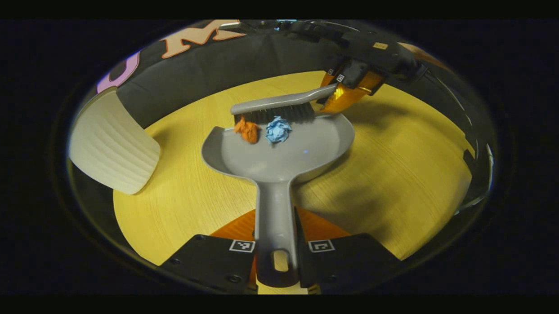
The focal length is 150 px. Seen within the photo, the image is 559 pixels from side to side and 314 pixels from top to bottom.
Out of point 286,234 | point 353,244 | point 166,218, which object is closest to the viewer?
point 353,244

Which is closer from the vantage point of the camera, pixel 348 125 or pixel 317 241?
pixel 317 241

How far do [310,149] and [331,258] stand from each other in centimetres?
16.8

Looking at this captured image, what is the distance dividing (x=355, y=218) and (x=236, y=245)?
0.457ft

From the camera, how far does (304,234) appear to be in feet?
0.275

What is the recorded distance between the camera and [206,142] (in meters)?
0.190

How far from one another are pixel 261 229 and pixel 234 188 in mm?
101

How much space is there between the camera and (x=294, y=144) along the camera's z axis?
0.697 ft

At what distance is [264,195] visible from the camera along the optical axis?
0.422 feet

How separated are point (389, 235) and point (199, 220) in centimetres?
24.5

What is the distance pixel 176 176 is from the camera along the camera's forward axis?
201 millimetres

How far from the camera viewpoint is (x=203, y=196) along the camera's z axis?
17.4cm

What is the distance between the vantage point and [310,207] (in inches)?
6.19

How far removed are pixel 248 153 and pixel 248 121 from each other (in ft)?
0.202

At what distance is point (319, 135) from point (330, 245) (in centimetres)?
18.2

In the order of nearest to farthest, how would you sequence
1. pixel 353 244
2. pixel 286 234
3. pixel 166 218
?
pixel 353 244 → pixel 286 234 → pixel 166 218

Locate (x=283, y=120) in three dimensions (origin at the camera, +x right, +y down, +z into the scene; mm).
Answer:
(7, -66, 224)

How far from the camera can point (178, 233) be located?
0.433 feet

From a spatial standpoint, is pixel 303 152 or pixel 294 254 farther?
pixel 303 152

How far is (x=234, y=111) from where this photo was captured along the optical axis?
20.6 centimetres

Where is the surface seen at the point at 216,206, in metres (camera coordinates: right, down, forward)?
(-0.081, 0.073, 0.163)

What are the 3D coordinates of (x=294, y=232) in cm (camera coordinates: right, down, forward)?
(1.1, 6.0, 8.9)

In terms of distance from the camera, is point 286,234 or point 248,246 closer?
point 248,246
